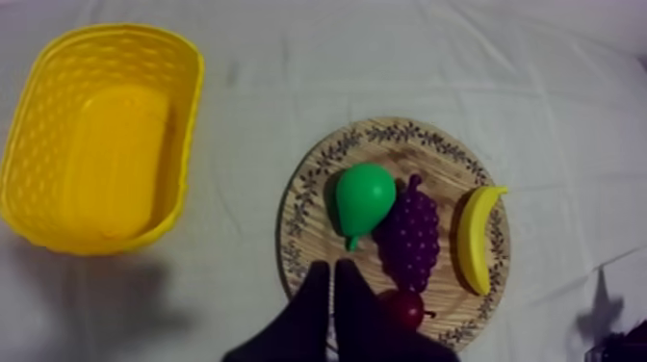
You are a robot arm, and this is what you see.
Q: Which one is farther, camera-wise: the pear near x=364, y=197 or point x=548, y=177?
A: point x=548, y=177
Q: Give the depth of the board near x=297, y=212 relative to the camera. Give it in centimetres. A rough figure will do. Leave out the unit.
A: 42
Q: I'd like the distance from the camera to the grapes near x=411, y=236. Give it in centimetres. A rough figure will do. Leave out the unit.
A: 41
